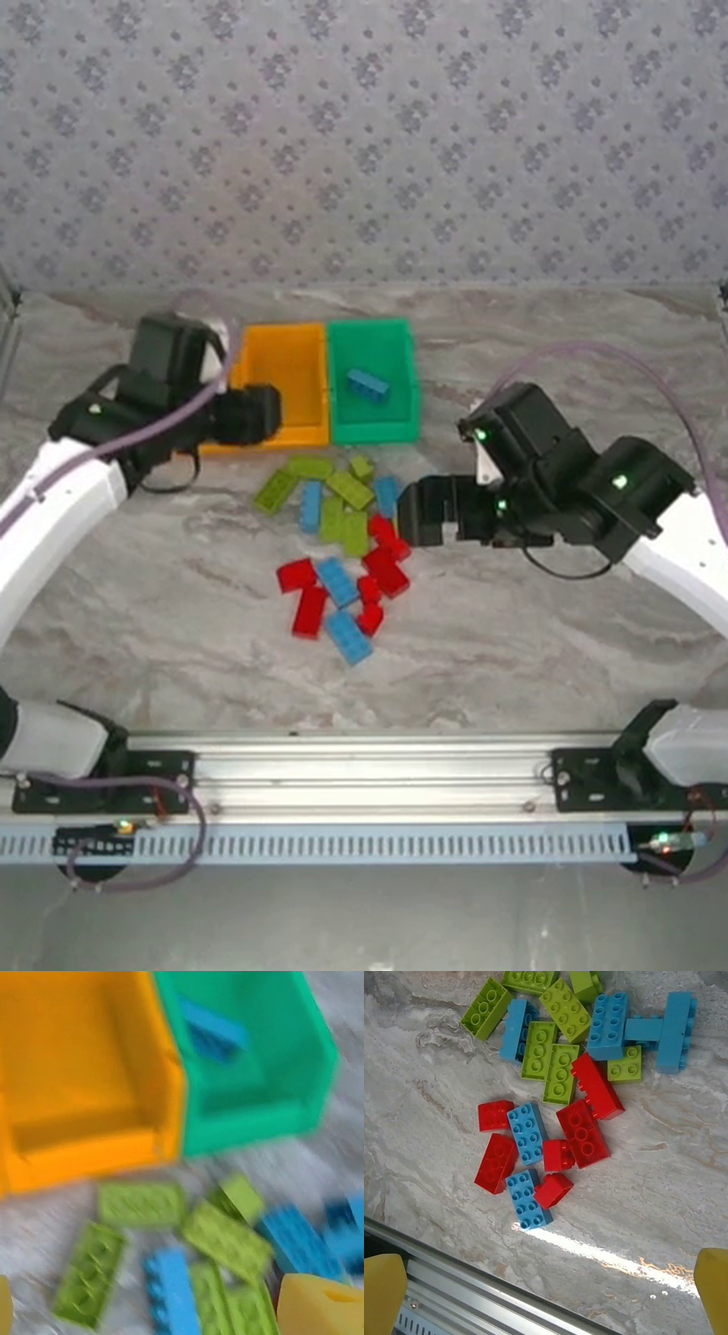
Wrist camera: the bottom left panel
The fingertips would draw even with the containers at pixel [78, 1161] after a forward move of 17.8cm.
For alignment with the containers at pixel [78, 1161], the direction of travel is left.
